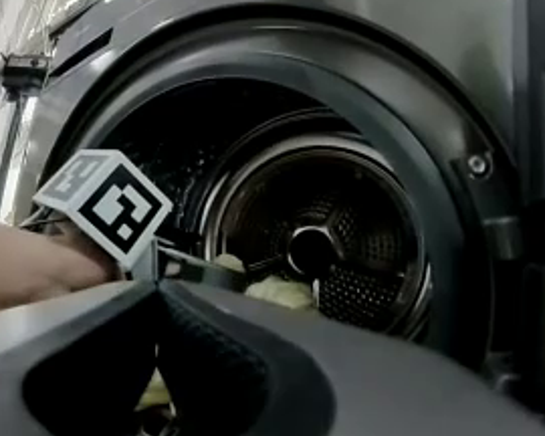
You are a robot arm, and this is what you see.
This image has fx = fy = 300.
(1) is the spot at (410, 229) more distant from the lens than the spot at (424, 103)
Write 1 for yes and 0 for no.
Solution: 1
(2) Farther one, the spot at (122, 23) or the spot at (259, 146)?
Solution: The more distant is the spot at (259, 146).
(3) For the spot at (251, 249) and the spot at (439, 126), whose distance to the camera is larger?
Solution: The spot at (251, 249) is further away.
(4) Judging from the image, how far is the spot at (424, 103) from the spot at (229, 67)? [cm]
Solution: I get 15.0 centimetres.
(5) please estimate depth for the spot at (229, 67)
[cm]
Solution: It's about 23.5 centimetres away.
